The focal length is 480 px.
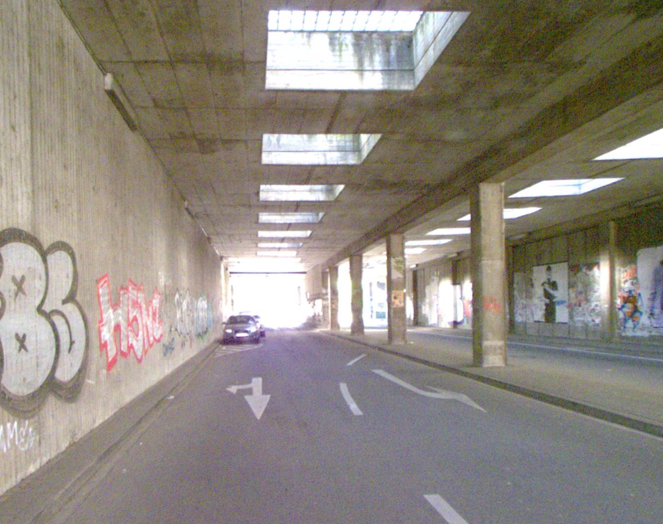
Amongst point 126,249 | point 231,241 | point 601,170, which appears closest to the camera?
point 126,249

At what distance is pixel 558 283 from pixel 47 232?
2228cm

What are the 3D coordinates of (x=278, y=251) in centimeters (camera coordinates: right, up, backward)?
(-325, 55, -2722)

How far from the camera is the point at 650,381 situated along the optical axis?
10.6 m

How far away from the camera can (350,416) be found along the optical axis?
24.0 ft

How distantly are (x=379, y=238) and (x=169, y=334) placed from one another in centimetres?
1072

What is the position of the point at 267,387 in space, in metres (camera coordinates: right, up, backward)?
(-1.45, -2.70, -9.94)

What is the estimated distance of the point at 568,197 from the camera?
16.5 m

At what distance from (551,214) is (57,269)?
1829 centimetres

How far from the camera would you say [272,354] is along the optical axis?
56.2 ft

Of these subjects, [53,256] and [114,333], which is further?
[114,333]

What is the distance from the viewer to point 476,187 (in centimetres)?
1142

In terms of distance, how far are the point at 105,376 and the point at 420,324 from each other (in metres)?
35.7

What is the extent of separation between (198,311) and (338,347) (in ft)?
19.1

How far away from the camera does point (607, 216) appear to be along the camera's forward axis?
65.1ft

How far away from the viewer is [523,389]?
882cm

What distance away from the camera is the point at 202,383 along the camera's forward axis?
10.6m

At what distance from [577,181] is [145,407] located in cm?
1244

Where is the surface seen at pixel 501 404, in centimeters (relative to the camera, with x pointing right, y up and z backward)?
(270, -235, -810)

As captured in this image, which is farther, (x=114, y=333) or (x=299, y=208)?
(x=299, y=208)

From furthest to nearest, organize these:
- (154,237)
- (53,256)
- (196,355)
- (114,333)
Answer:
(196,355) → (154,237) → (114,333) → (53,256)

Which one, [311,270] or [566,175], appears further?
[311,270]

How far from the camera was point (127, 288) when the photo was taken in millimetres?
7491
